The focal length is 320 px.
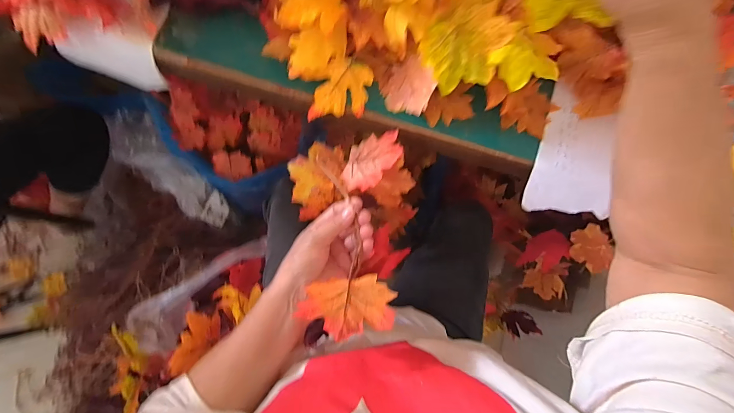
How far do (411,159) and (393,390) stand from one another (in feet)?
2.370

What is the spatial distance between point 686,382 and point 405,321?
309 millimetres

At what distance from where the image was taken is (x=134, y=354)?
1.891 ft

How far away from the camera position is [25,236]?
1.050 meters

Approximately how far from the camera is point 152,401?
336 mm

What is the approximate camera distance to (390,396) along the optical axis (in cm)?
26.8

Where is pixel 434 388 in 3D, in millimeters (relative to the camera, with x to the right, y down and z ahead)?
(57, 155, 273)

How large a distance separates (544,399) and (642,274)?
13.9 centimetres

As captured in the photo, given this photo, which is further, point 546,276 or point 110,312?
point 110,312

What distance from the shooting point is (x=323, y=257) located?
0.348 metres

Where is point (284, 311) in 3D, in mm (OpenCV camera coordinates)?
(-87, 110, 336)

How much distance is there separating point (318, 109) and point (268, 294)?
9.19 inches

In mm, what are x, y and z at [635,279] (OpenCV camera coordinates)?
(240, 65, 286)

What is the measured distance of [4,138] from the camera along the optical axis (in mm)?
879

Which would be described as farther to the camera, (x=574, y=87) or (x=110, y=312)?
(x=110, y=312)

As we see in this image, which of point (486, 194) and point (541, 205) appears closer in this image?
point (541, 205)

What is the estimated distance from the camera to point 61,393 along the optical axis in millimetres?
882

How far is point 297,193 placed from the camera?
1.461ft

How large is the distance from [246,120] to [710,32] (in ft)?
2.727

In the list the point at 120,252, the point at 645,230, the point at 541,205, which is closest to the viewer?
the point at 645,230

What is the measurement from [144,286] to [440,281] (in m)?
0.733

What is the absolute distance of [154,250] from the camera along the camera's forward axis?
0.828m

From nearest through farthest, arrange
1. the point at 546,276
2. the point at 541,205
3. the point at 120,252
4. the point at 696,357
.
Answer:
the point at 696,357 < the point at 541,205 < the point at 546,276 < the point at 120,252
